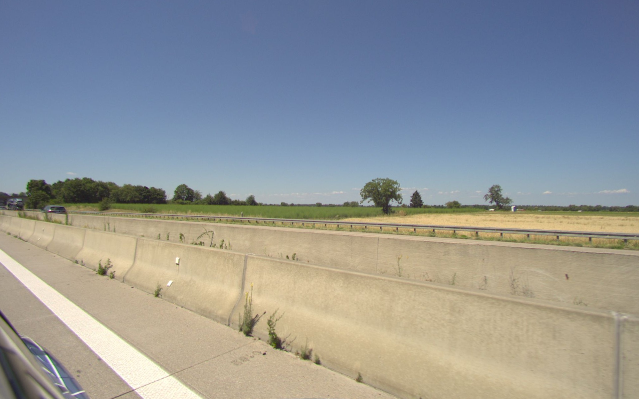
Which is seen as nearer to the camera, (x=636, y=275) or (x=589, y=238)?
(x=636, y=275)

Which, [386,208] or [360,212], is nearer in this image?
[360,212]

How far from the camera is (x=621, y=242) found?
18.4m

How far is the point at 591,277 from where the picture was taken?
3648 mm

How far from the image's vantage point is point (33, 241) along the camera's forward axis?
12430mm

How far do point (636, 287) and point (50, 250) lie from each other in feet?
44.6

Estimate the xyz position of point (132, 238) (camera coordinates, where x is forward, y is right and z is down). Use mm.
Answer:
(11562, -6330, 1359)

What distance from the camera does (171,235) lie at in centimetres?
1021

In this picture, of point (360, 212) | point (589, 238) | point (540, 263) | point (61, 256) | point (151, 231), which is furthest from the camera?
point (360, 212)

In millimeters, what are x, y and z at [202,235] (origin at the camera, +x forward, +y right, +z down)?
(8793, -2967, 960)

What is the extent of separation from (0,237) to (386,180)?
62.7m

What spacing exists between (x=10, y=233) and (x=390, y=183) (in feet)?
199

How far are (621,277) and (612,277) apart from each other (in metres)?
0.08

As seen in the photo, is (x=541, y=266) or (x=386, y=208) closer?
(x=541, y=266)

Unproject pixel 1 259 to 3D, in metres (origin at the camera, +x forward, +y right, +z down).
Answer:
(9.20, -8.68, 1.64)

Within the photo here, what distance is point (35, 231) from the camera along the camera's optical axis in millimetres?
13010

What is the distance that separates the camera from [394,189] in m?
67.6

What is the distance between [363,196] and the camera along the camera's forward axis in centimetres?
7149

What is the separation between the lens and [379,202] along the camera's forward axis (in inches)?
2773

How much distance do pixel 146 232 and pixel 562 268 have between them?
1148cm

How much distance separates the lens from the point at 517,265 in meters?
4.13

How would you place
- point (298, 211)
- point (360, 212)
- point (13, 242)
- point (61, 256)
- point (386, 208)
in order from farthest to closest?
point (386, 208)
point (298, 211)
point (360, 212)
point (13, 242)
point (61, 256)

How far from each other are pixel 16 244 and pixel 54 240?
11.1ft
